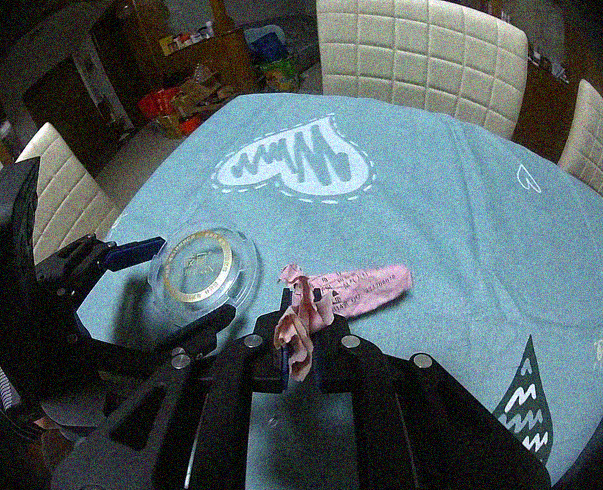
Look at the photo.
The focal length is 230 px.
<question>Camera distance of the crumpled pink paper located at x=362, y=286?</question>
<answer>0.130 m from the camera.</answer>
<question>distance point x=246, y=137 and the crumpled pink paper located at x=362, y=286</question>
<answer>It's about 0.234 m.</answer>
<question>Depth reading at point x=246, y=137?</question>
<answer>0.268 m.</answer>
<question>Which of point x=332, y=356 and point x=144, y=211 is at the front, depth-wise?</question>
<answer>Point x=332, y=356, by the look of it.</answer>
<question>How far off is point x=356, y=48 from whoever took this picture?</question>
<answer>It's roughly 0.295 m from the lens.</answer>
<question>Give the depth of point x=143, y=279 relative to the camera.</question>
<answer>The depth is 0.177 m.</answer>
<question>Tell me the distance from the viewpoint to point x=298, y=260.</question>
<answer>0.166 m from the camera.</answer>
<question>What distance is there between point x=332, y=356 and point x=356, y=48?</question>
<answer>About 0.450 m, straight-line.</answer>
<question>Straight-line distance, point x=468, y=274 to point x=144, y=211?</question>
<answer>Roughly 0.328 m in a straight line.</answer>
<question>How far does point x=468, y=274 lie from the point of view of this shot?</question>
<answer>It's 0.138 m away.</answer>
